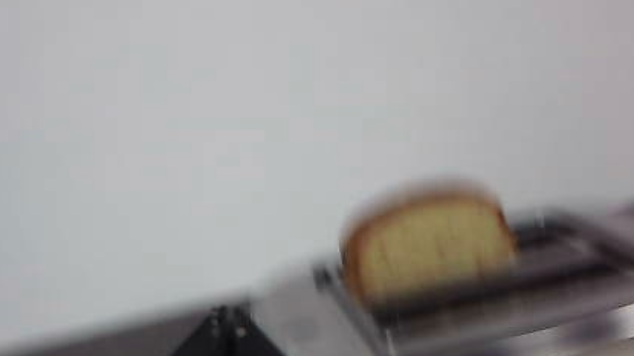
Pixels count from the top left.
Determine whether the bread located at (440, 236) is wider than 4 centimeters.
Yes.
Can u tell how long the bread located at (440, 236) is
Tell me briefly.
9.9 centimeters or so.
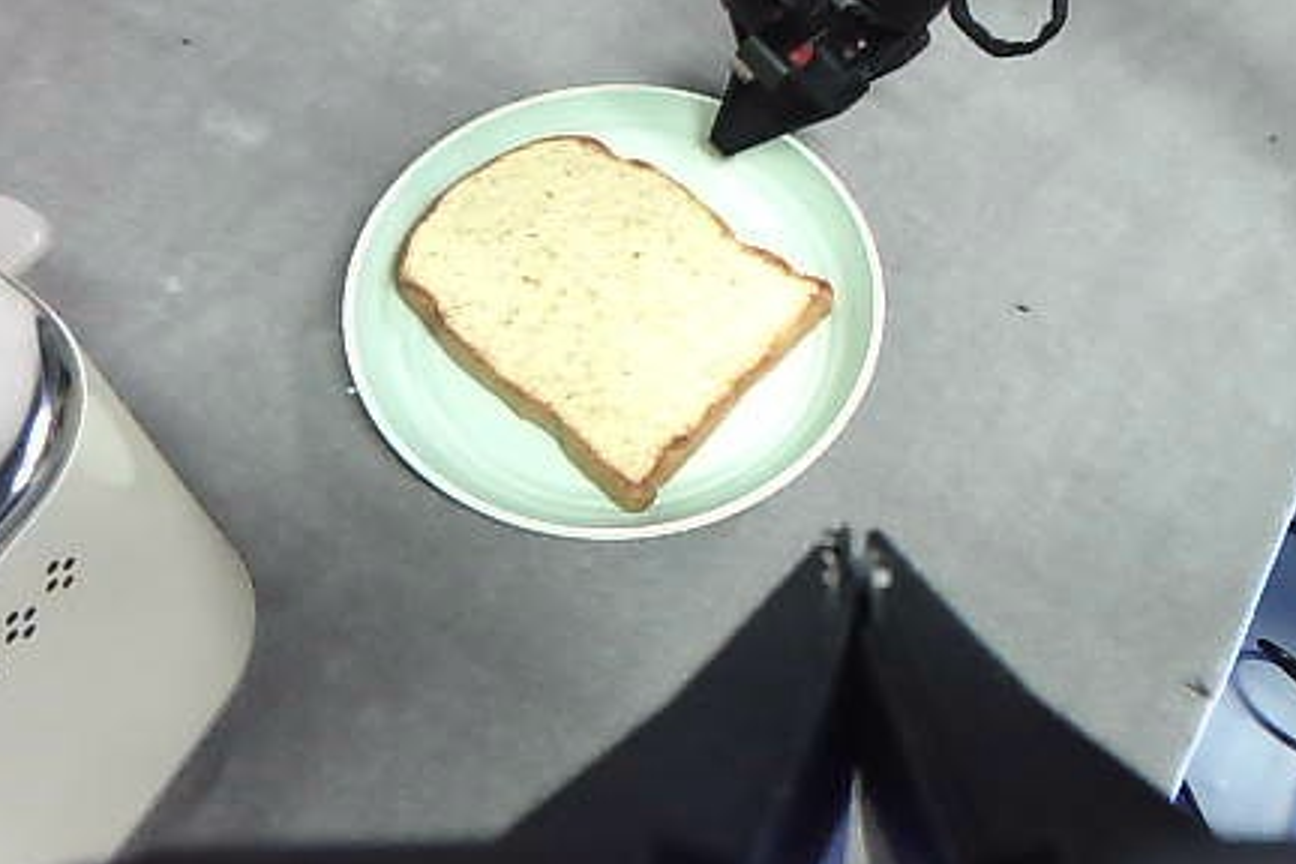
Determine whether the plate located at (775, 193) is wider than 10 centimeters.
Yes.
